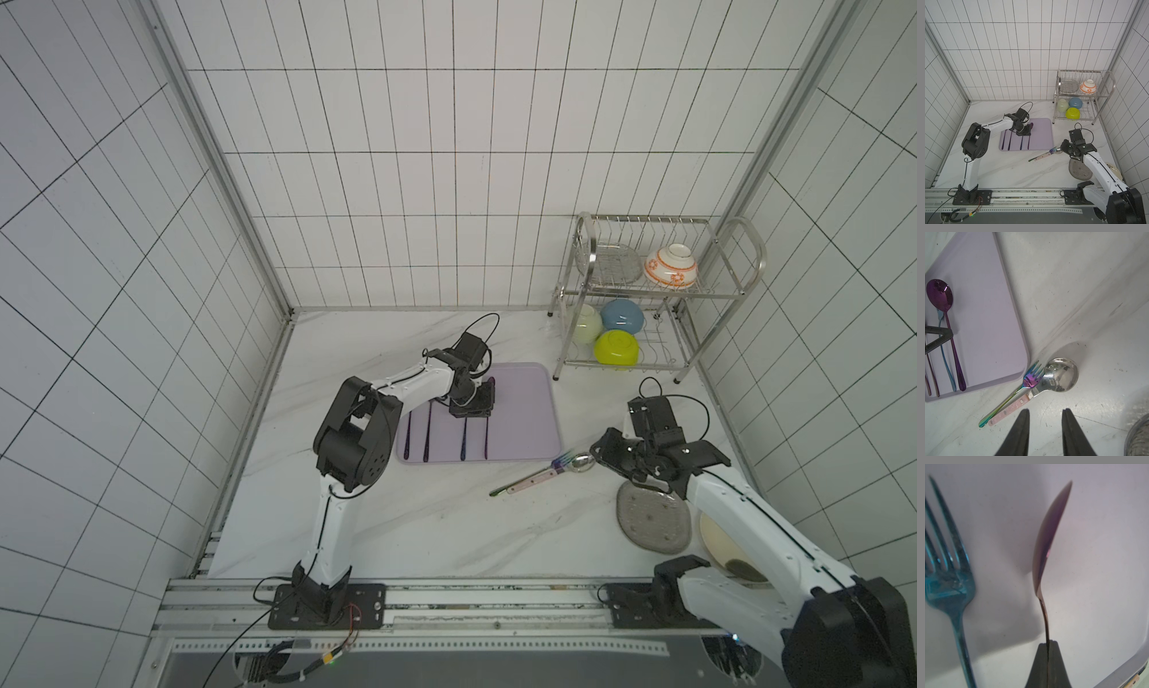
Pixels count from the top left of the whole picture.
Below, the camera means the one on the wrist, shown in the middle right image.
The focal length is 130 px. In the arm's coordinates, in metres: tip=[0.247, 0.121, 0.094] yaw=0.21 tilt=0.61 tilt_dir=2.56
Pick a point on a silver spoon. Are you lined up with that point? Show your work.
Silver spoon: at (1060, 375)
Going straight down, the gripper lands at: (1070, 387)
Offset right in the picture: about -0.011 m
Offset up in the picture: about 0.012 m
Picture right, in the arm's axes = (cos(yaw), sin(yaw)) = (cos(0.21), sin(0.21)) = (0.978, 0.208)
Picture up, in the arm's axes = (-sin(yaw), cos(yaw)) = (-0.208, 0.978)
Move = offset right * picture right + offset up * picture up = -0.011 * (0.978, 0.208) + 0.012 * (-0.208, 0.978) = (-0.013, 0.009) m
Goal = tip + move = (0.247, 0.121) + (-0.013, 0.009) = (0.234, 0.130) m
Distance to move = sqrt((-0.013)^2 + 0.009^2) = 0.016 m
Lined up (within 0.02 m)? 0.016 < 0.02, so yes
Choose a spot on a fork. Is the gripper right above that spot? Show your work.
Fork: at (945, 359)
Going straight down, the gripper lands at: (1070, 387)
Offset right in the picture: about -0.303 m
Offset up in the picture: about 0.007 m
Picture right, in the arm's axes = (cos(yaw), sin(yaw)) = (cos(0.21), sin(0.21)) = (0.978, 0.208)
Picture up, in the arm's axes = (-sin(yaw), cos(yaw)) = (-0.208, 0.978)
Move = offset right * picture right + offset up * picture up = -0.303 * (0.978, 0.208) + 0.007 * (-0.208, 0.978) = (-0.298, -0.056) m
Goal = tip + move = (0.247, 0.121) + (-0.298, -0.056) = (-0.051, 0.065) m
Distance to move = sqrt((-0.298)^2 + (-0.056)^2) = 0.303 m
Lined up (within 0.02 m)? 0.303 >= 0.02, so no
